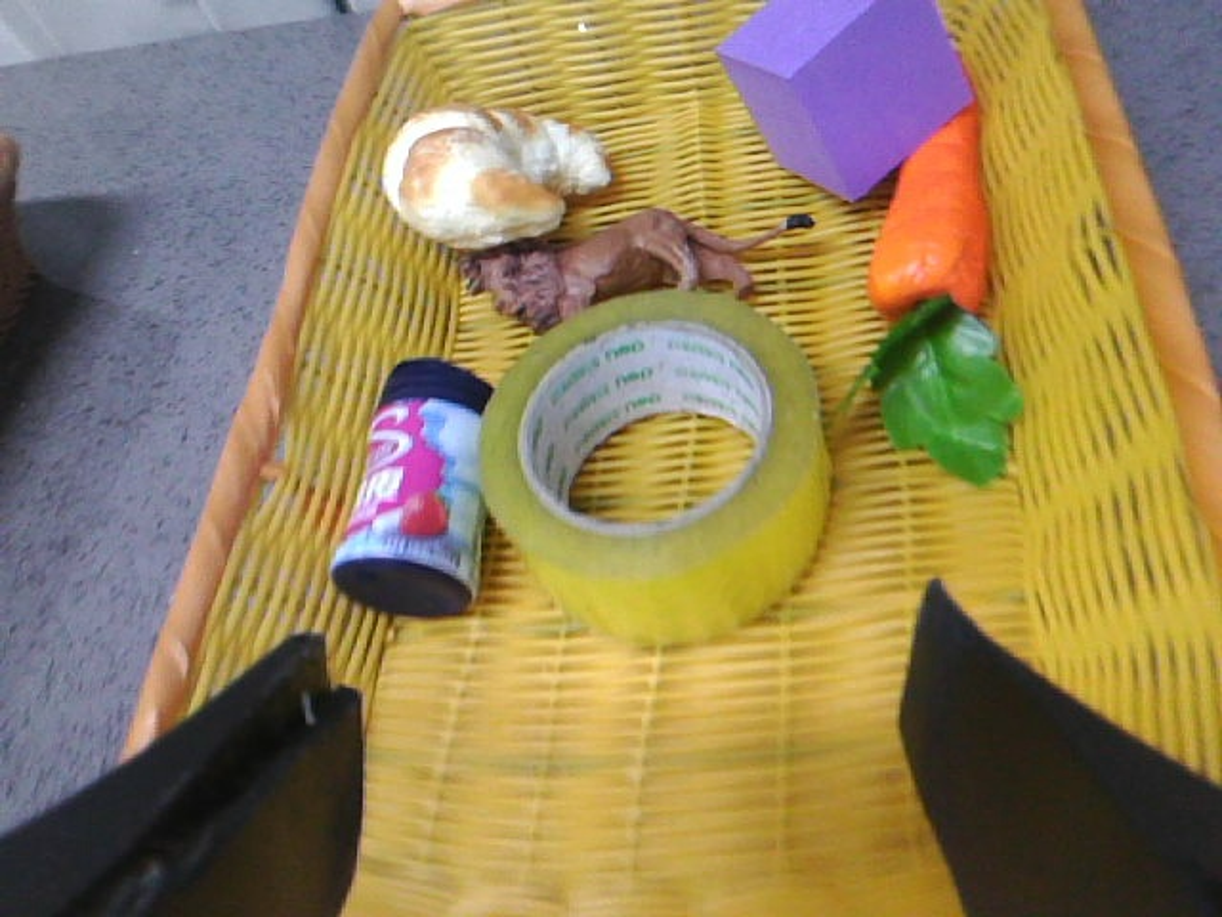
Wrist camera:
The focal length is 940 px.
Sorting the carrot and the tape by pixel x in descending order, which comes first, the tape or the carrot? the carrot
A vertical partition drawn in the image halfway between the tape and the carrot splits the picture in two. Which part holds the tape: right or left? left
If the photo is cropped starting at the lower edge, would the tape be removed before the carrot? yes
